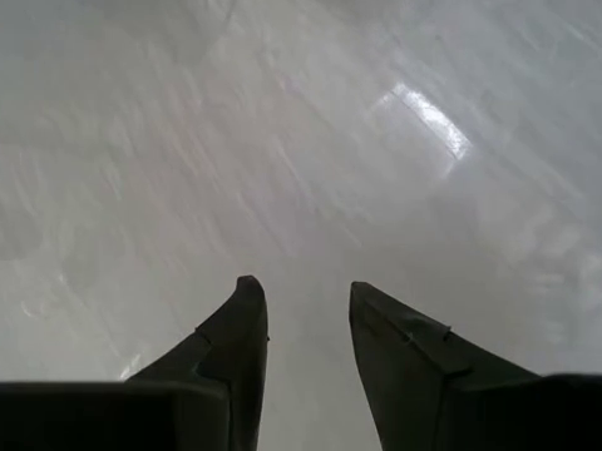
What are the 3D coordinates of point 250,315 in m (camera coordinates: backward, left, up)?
(-0.083, 0.011, -0.018)

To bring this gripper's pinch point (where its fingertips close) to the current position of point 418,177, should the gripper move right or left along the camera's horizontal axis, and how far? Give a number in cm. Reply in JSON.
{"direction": "right", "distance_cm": 4.3}

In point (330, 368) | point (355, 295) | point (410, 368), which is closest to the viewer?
point (410, 368)

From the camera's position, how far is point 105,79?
21.1 cm

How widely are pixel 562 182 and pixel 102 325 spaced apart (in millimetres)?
217

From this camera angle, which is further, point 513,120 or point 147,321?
point 147,321

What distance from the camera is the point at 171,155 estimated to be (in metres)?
0.198

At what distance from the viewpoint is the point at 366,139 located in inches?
6.64

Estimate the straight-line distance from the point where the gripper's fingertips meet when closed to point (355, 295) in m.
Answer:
0.012

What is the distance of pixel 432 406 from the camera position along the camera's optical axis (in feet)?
0.219

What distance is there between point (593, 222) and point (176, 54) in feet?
0.622

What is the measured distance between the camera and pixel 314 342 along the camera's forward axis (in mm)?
173

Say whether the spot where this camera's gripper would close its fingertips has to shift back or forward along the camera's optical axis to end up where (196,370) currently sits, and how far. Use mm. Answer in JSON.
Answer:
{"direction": "back", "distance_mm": 50}

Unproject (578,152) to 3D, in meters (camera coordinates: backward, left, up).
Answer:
(-0.146, -0.095, 0.025)

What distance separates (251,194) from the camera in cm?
18.4

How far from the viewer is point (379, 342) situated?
0.088 m

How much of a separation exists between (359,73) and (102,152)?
0.140 metres

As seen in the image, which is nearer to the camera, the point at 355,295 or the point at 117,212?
the point at 355,295

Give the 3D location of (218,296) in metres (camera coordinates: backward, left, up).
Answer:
(-0.188, 0.039, -0.033)

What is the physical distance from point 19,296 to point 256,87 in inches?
7.36

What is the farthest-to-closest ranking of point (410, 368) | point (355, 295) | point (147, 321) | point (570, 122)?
point (147, 321)
point (570, 122)
point (355, 295)
point (410, 368)

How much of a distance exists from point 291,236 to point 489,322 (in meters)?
0.083

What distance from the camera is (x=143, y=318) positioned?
0.201 m

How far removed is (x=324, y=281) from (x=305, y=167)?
50 millimetres

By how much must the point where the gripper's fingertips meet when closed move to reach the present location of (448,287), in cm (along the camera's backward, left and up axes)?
(-4.8, -5.3, -0.5)

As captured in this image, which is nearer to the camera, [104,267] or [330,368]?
[330,368]

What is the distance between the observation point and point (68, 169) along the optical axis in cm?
21.8
